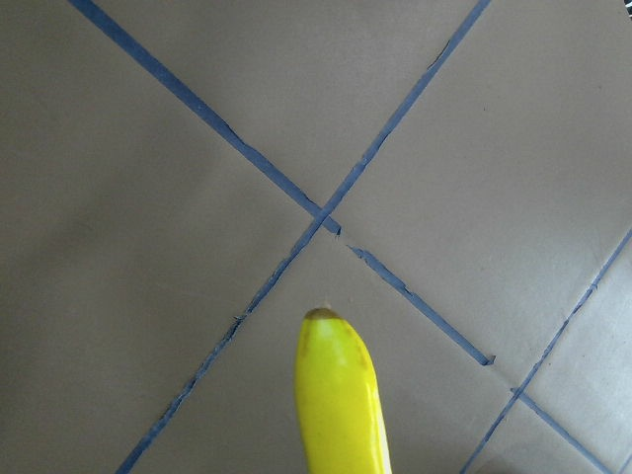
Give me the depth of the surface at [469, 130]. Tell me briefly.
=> Roughly 0.445 metres from the viewpoint.
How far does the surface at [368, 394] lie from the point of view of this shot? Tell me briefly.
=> The camera is 0.183 metres from the surface at [368, 394].
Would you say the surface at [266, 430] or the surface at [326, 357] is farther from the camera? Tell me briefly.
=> The surface at [266, 430], I'd say.
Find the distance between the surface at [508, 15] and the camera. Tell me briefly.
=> Close to 0.430 metres.
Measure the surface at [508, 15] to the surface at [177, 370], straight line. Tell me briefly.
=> ~0.435 metres
